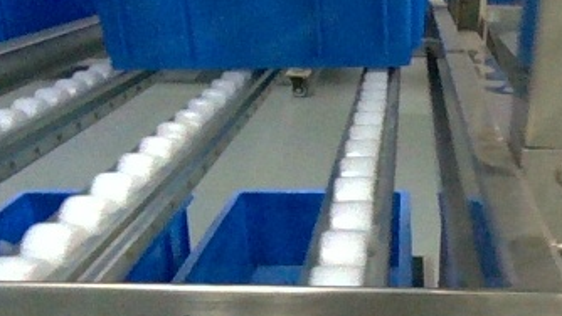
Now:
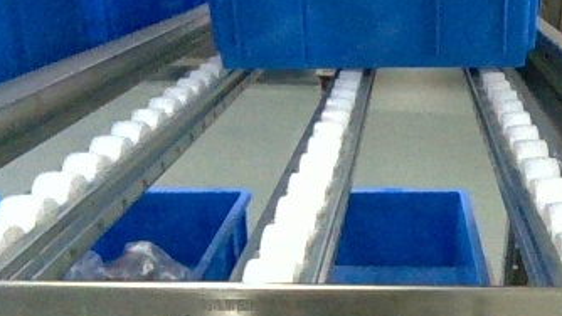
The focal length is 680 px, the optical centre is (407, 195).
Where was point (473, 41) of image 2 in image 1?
[355, 41]
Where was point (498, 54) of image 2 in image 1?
[381, 54]
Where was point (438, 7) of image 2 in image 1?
[319, 7]
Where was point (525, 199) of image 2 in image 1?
[330, 198]
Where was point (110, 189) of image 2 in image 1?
out of view
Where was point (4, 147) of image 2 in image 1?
out of view
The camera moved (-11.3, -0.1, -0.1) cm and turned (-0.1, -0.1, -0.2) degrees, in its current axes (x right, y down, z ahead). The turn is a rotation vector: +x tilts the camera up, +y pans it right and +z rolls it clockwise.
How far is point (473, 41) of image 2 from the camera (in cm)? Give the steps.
Match in image 1: (355, 41)
Lens distortion: small
With the camera's turn undone = (355, 41) rotated by (0.1, 0.1, 0.2) degrees = (357, 40)
Disparity in x = 357 - 473 = -116 px
Pixels from centre = 357 - 407 = -50 px
Depth = (focal length × move right - pixels from centre × move ahead) / disparity = (680 × (-11.3) - (-50) × (-0.1)) / (-116) = (-7684 - 5) / (-116) = -7689 / (-116) = 66.3 cm
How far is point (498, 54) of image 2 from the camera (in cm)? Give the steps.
Match in image 1: (381, 54)
Lens distortion: small
With the camera's turn undone = (381, 54) rotated by (0.1, 0.1, 0.2) degrees = (383, 53)
Disparity in x = 383 - 498 = -115 px
Pixels from centre = 383 - 407 = -24 px
Depth = (focal length × move right - pixels from centre × move ahead) / disparity = (680 × (-11.3) - (-24) × (-0.1)) / (-115) = (-7684 - 2.4) / (-115) = -7686.4 / (-115) = 66.8 cm
